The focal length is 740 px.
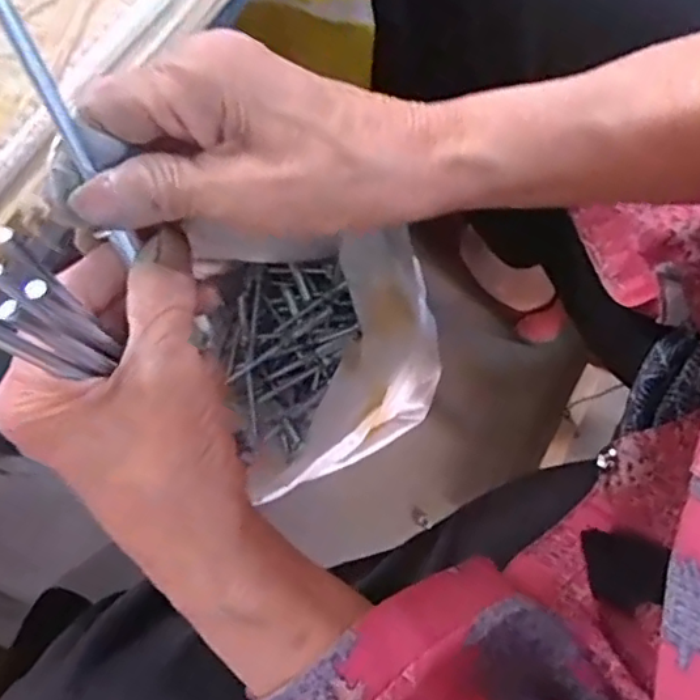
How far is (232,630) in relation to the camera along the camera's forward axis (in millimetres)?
258

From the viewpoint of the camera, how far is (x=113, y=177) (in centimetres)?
24.8

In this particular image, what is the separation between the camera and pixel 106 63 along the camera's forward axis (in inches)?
13.15

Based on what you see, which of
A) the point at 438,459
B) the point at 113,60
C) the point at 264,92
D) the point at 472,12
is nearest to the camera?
the point at 264,92

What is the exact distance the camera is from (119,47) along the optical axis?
33.7cm

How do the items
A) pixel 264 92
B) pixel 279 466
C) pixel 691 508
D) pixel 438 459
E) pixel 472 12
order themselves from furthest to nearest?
pixel 438 459, pixel 279 466, pixel 472 12, pixel 691 508, pixel 264 92

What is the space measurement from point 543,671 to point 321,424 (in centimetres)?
38.7

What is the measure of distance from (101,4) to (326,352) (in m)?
0.430

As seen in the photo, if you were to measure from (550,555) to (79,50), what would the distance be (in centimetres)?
32.6

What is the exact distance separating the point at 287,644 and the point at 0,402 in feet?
0.414

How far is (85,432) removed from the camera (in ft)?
0.822

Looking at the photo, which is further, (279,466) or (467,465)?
(467,465)

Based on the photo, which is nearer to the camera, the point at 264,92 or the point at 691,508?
the point at 264,92

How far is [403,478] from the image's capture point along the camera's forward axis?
78.0 centimetres

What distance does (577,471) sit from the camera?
1.495 ft

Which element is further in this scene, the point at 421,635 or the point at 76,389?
the point at 421,635

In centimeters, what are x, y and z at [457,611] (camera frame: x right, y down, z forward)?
(4.3, 10.4, 29.1)

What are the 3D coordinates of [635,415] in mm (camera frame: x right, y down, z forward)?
(145, 33, 368)

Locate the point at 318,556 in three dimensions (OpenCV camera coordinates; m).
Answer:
(-0.031, 0.203, 0.727)

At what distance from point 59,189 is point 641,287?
0.303 metres

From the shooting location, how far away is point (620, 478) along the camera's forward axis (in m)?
0.350

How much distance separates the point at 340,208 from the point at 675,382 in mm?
216

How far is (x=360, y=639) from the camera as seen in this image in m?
0.269
